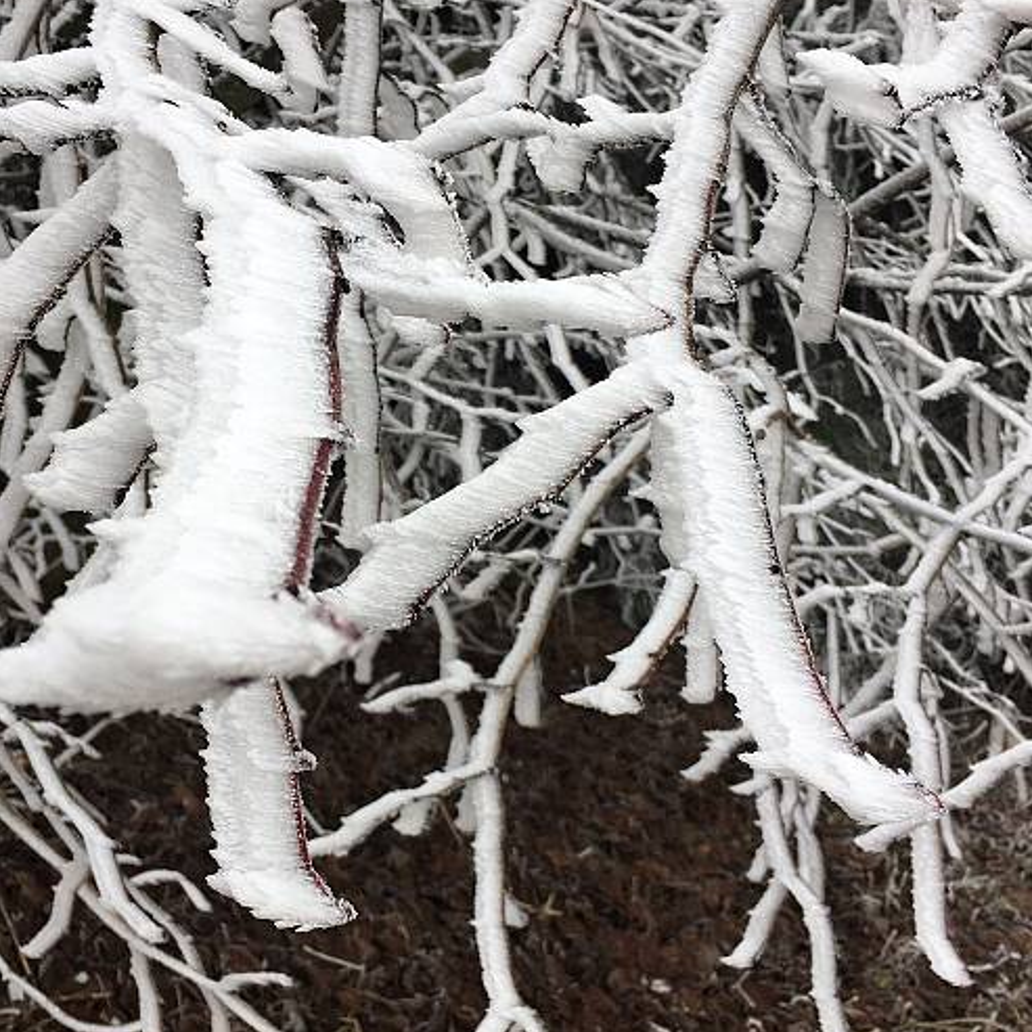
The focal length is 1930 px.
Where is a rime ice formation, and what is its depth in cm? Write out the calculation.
Position in the image: (760, 606)
Endpoints: (672, 379), (869, 823)
Span in pixels = sqrt((869 - 672)^2 + (823 - 379)^2) = 486 px
Actual span ≈ 13.2 cm
Distance = focal length * actual span / span in pixels = 1930 * 13.2 / 486 = 52.4 cm
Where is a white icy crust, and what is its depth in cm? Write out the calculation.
Position in the image: (214, 474)
Endpoints: (155, 708), (273, 185)
Span in pixels = sqrt((273 - 155)^2 + (708 - 185)^2) = 536 px
Actual span ≈ 11.8 cm
Distance = focal length * actual span / span in pixels = 1930 * 11.8 / 536 = 42.5 cm
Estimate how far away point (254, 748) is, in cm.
51.4
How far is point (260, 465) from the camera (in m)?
0.435
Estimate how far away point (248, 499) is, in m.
0.425
